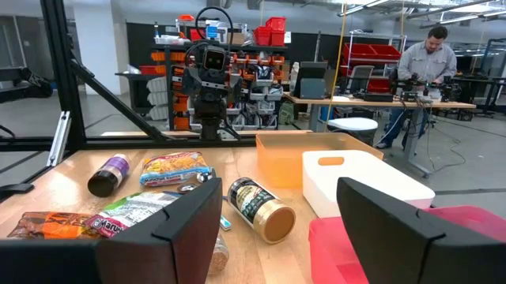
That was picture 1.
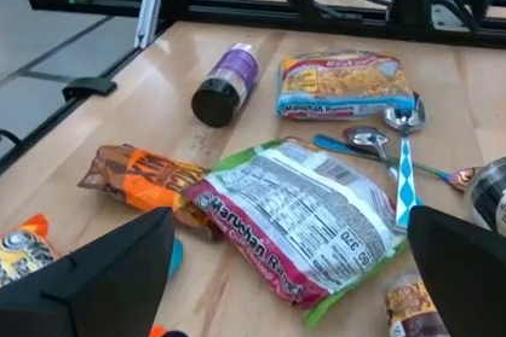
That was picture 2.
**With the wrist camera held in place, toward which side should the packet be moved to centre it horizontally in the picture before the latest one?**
right

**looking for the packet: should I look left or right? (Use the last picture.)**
right

